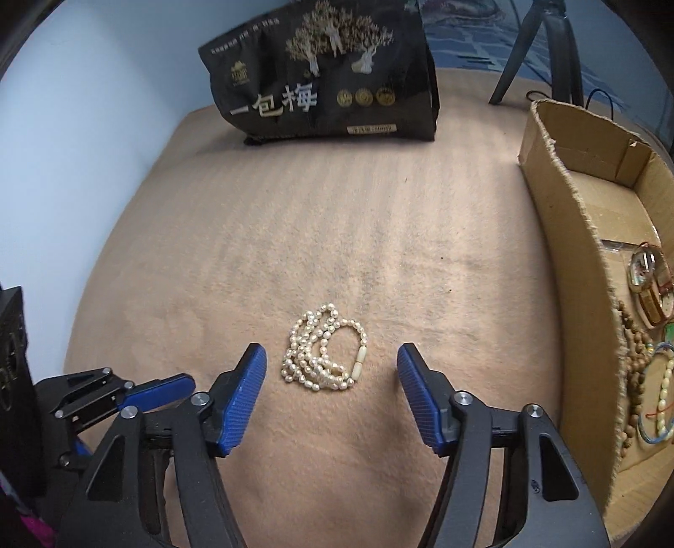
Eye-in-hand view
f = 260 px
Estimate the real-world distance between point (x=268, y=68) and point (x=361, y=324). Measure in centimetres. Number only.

24.7

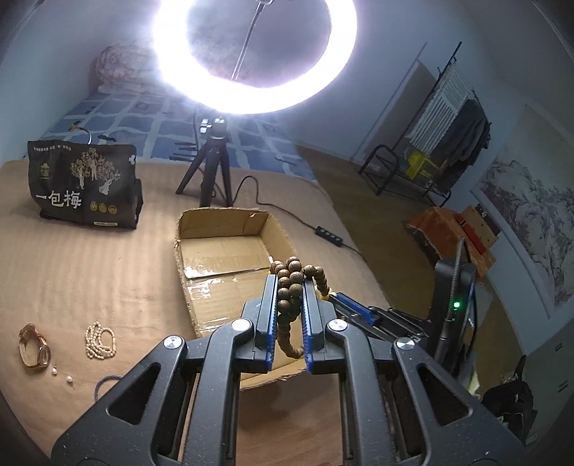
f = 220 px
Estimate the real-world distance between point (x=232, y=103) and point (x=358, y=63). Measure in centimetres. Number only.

169.1

